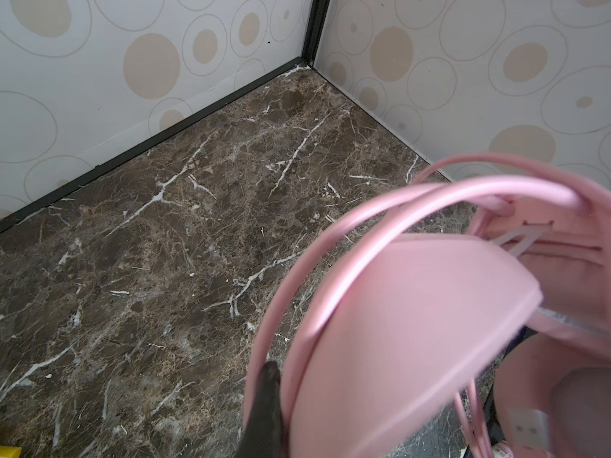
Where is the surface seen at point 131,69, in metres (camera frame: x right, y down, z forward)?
(-0.290, -0.248, 0.403)

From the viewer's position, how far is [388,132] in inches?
25.13

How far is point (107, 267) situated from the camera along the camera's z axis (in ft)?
1.222

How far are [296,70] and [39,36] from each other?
1.641 feet

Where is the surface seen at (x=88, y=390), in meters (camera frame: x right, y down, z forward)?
(-0.283, 0.196, 0.311)

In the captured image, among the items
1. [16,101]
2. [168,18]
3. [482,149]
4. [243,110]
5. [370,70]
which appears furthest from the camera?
[370,70]

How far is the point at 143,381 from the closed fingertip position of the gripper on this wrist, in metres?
0.347

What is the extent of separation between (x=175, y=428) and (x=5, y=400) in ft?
0.684

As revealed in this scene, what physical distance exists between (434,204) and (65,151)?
559mm

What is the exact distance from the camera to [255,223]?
461 mm

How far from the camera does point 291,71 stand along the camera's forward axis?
2.133 ft

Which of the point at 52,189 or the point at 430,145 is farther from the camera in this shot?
the point at 430,145

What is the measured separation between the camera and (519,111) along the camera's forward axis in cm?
52.5

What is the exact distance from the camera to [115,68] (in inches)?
15.09

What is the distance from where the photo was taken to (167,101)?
19.26 inches

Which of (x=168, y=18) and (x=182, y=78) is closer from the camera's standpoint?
(x=168, y=18)

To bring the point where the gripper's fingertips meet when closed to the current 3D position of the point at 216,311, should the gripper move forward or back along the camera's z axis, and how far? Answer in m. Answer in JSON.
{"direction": "forward", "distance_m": 0.292}

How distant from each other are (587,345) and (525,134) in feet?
1.927

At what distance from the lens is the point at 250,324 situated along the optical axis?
1.280ft

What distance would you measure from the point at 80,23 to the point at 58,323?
0.382 meters

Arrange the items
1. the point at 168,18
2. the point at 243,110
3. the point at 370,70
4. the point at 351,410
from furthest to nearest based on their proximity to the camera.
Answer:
the point at 370,70
the point at 243,110
the point at 168,18
the point at 351,410

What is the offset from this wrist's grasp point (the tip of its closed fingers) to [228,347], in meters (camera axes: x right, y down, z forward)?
(-0.107, 0.113, 0.277)

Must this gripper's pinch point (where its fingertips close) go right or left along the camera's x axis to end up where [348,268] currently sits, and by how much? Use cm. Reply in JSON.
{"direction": "right", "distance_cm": 2.0}

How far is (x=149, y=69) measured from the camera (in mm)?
426

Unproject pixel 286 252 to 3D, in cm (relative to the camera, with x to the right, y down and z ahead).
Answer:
(-3.5, 3.8, 45.2)

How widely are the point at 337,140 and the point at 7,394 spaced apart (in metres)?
0.656

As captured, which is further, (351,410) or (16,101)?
(16,101)
